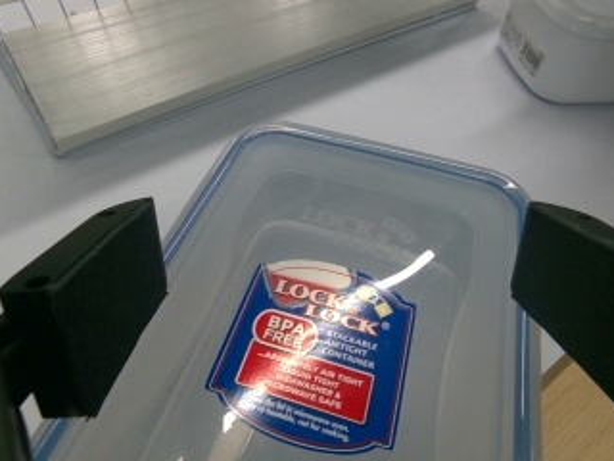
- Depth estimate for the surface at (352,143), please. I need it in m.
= 0.279
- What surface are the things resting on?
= A white tabletop
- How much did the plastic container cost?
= Can't tell from the photo
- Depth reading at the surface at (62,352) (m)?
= 0.070
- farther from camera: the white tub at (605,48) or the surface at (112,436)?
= white tub at (605,48)
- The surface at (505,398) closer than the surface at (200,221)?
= yep
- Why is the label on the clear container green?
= The label isn't green; it's mainly blue with red and white parts.
